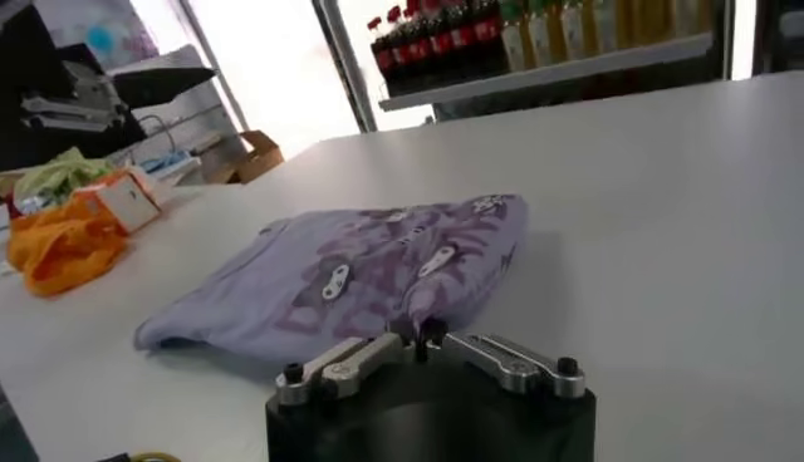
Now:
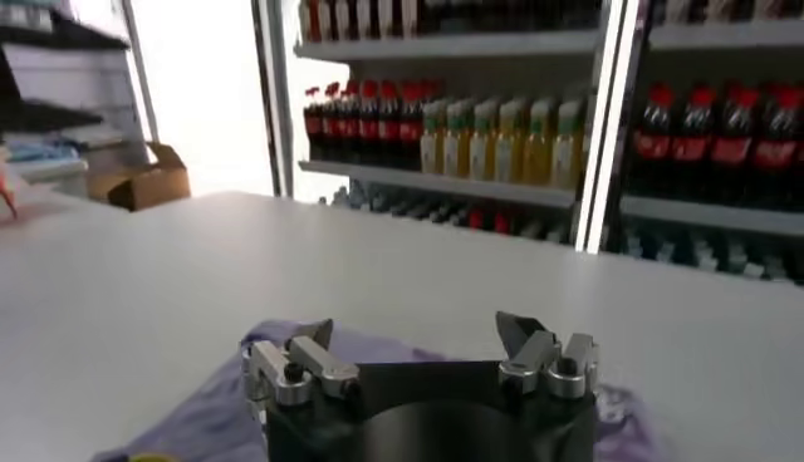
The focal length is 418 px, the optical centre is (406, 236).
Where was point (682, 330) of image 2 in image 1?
out of view
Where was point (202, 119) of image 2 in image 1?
[280, 98]
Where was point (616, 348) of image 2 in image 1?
out of view
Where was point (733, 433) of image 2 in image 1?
out of view
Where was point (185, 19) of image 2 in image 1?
[239, 3]
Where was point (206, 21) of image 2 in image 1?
out of view
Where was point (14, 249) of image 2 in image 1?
[161, 237]
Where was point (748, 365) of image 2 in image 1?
out of view
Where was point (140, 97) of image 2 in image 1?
[223, 94]
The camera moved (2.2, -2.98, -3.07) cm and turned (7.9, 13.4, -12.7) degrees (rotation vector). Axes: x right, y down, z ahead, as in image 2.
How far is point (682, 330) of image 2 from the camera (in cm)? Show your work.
In image 1: out of view, so can't triangulate
Depth ≈ 32.6 cm
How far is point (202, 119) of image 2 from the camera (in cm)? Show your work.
In image 1: (280, 98)
Lens distortion: small
With the camera's turn undone = (280, 98) rotated by (-7.9, -13.4, 12.7) degrees = (202, 113)
Shift in y = 113 - 119 = -6 px, too small to triangulate
Depth ≈ 251.8 cm
